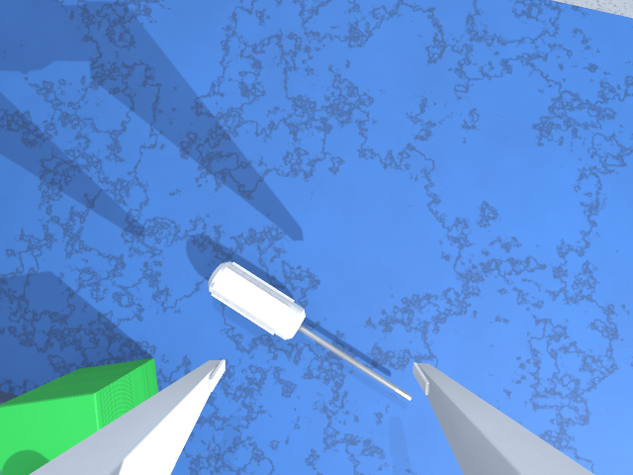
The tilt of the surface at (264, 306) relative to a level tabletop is 7 degrees.
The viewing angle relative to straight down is 4 degrees.
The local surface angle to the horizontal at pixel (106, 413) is 90 degrees.
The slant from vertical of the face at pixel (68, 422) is 90 degrees.
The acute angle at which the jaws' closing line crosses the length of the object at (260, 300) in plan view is 31 degrees.
